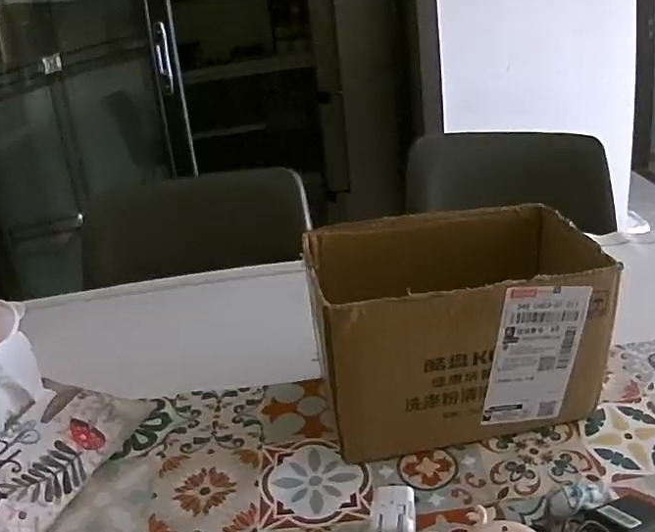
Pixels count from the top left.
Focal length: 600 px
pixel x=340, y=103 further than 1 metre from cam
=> yes
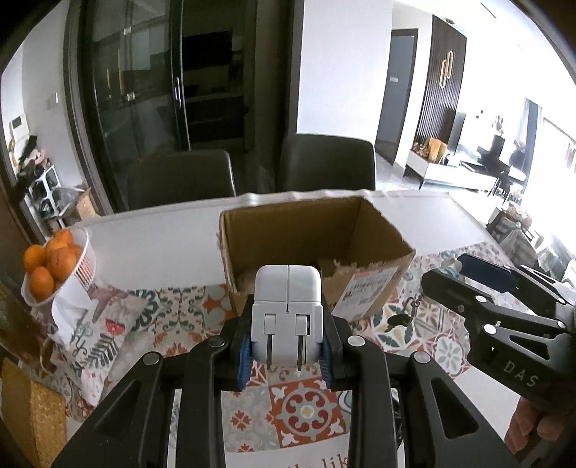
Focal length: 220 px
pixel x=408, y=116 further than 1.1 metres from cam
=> yes
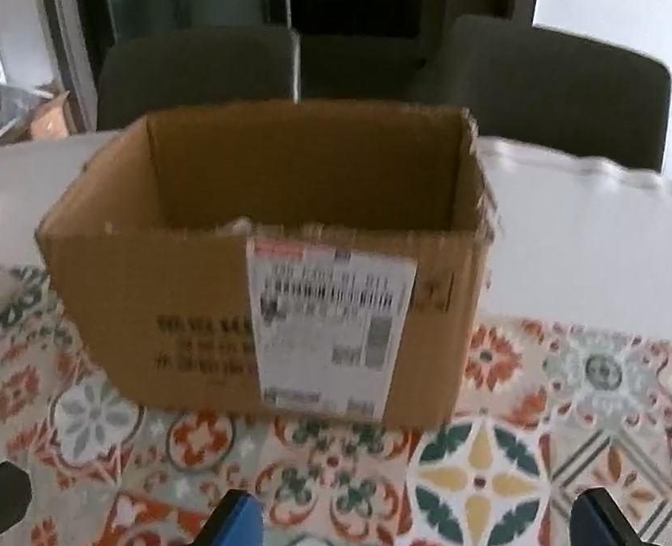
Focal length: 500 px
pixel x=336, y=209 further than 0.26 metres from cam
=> yes
